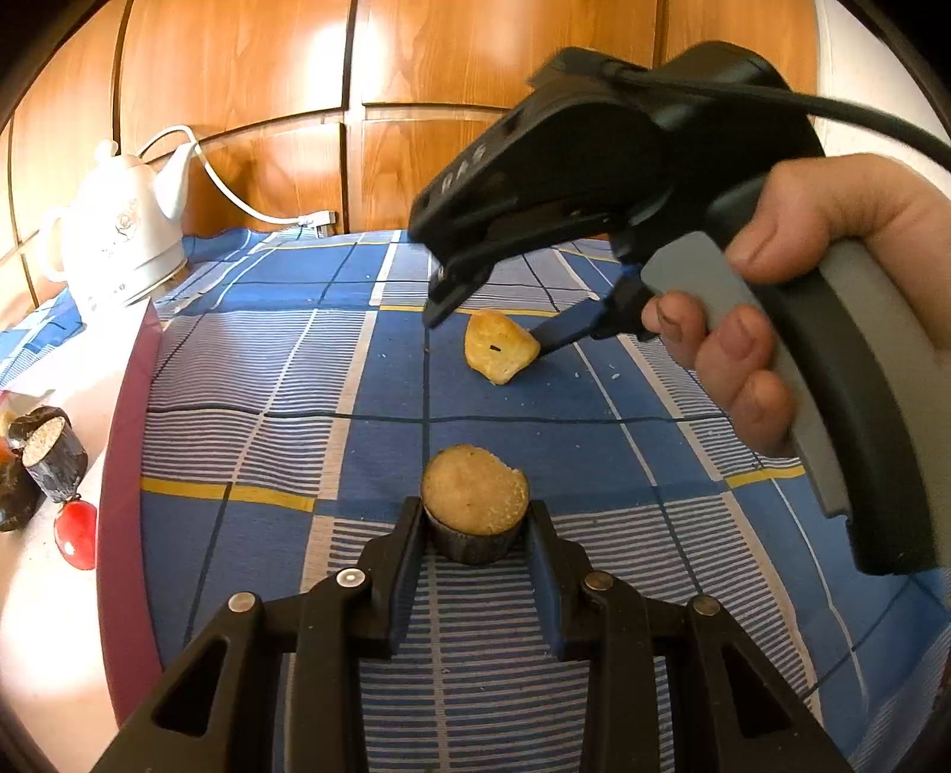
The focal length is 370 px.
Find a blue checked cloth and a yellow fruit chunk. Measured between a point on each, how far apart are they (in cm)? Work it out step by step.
Blue checked cloth: at (268, 451), depth ~ 13.4 cm
Yellow fruit chunk: at (499, 348), depth ~ 17.7 cm
Difference across the image ~ 10.9 cm
Depth difference = 17.7 - 13.4 = 4.3 cm
Distance = sqrt(difference across the image**2 + depth difference**2) = sqrt(10.9**2 + 4.3**2) = 11.7 cm
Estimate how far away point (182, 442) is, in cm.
12.8
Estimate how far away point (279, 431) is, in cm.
14.3
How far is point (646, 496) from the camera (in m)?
0.14
